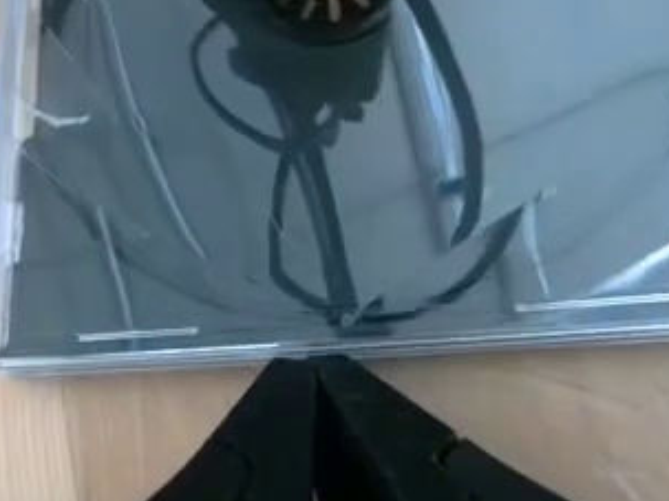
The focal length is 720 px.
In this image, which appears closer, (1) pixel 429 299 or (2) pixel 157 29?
(1) pixel 429 299

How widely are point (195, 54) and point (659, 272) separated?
0.093 m

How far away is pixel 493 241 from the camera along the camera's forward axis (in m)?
0.123

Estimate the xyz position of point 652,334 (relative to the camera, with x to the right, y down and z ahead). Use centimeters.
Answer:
(4.8, 1.3, 11.8)

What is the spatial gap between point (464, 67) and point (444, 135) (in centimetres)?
1.4

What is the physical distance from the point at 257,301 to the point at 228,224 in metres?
0.016

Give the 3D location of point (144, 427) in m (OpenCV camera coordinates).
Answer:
(-0.033, 0.031, 0.122)

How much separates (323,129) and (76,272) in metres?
0.054

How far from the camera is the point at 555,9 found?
133mm

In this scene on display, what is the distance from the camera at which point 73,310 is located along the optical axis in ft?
0.429

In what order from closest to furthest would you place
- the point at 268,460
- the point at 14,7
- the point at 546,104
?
the point at 268,460, the point at 546,104, the point at 14,7

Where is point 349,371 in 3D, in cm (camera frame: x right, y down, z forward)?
(0.2, 1.6, 9.7)

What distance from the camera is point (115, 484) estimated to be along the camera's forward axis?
118 millimetres

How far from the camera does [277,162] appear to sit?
0.133 metres

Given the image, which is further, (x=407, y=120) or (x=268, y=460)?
(x=407, y=120)

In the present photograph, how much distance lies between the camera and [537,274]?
0.398 feet

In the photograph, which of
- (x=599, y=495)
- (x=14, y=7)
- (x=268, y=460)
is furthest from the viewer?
(x=14, y=7)

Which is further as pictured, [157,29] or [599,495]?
[157,29]

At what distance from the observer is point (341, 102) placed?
134 millimetres

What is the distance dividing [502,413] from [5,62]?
0.125 metres

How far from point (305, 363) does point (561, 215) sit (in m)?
0.051

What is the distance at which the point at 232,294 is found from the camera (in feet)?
0.418

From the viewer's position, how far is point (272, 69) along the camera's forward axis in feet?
0.456
